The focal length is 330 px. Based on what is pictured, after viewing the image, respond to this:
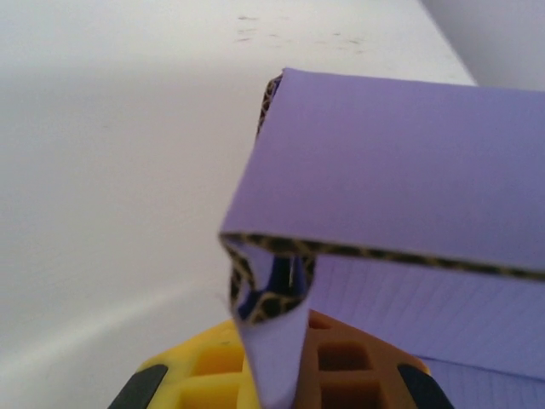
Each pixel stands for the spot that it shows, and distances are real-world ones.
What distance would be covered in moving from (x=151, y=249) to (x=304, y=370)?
15.6 centimetres

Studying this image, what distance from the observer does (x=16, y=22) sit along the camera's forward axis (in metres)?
0.215

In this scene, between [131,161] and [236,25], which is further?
[236,25]

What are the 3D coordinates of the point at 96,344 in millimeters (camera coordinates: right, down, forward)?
(-87, 71, 167)

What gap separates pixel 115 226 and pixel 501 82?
630mm

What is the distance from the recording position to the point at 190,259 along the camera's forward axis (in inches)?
8.10

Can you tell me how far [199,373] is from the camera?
6.7 centimetres

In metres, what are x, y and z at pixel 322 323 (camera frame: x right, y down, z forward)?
(0.013, 0.029, 0.081)

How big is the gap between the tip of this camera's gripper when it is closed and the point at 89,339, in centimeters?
12.2

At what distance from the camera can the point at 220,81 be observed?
275 mm

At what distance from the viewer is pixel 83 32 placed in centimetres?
23.4

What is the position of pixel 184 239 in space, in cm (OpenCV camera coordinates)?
(-5.3, 2.2, 20.9)

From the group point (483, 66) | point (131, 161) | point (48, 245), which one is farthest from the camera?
point (483, 66)

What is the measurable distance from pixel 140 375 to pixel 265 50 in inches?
12.31

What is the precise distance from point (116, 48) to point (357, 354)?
26.1 cm

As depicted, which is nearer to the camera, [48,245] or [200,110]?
[48,245]

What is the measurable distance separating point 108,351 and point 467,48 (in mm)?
679

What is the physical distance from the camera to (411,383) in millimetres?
57

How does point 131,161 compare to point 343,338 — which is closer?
point 343,338

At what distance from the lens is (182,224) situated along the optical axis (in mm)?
212

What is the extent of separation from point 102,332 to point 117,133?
0.122 m

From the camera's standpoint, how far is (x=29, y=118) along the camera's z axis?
0.195 metres

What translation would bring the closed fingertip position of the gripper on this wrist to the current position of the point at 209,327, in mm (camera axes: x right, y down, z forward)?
(-38, 38, 102)

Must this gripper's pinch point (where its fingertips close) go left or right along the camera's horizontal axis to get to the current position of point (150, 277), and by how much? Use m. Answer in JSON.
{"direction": "left", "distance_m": 0.071}

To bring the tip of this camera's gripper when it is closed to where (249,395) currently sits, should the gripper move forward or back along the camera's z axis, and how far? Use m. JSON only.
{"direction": "back", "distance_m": 0.038}

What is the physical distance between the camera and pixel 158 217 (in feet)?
0.680

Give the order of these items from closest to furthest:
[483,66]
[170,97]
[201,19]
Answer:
[170,97] < [201,19] < [483,66]
